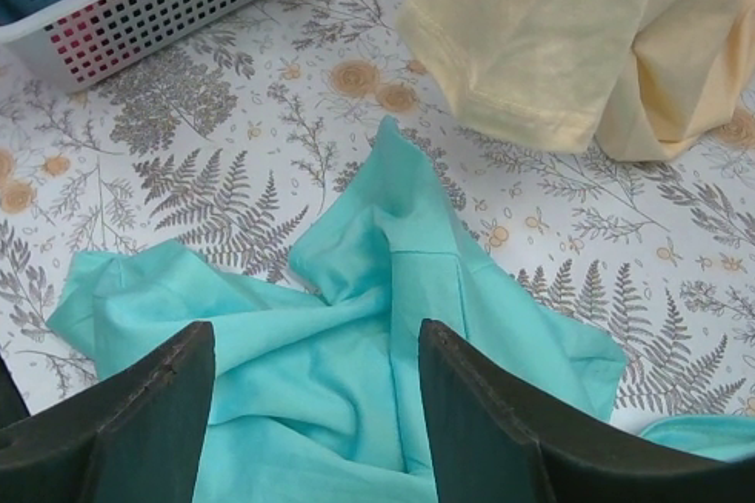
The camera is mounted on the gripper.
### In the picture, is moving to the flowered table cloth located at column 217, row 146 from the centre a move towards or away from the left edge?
towards

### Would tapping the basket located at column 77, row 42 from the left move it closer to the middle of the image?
yes

